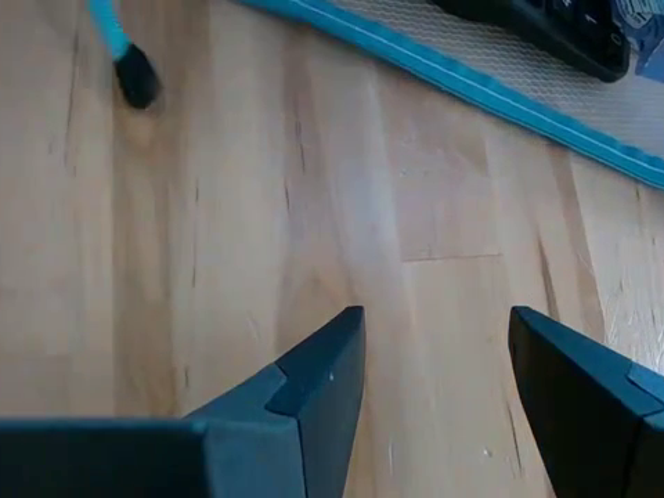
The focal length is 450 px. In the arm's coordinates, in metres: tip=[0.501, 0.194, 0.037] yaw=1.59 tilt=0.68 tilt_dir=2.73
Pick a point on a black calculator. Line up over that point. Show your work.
Black calculator: at (567, 26)
Spot straight below the gripper: (388, 337)
Offset right in the image ≈ 0.075 m
Offset up in the image ≈ 0.131 m
Image right, in the arm's axes = (cos(yaw), sin(yaw)) = (cos(1.59), sin(1.59)) = (-0.019, 1.000)
Image up, in the arm's axes = (-sin(yaw), cos(yaw)) = (-1.000, -0.019)
Move = offset right × image right + offset up × image up = 0.075 × (-0.019, 1.000) + 0.131 × (-1.000, -0.019) = (-0.132, 0.073) m
New position = tip + move = (0.501, 0.194) + (-0.132, 0.073) = (0.369, 0.267) m
Length of the move = √((-0.132)² + 0.073²) = 0.151 m
Lined up before moving (within 0.02 m)? 0.151 ≥ 0.02, so no
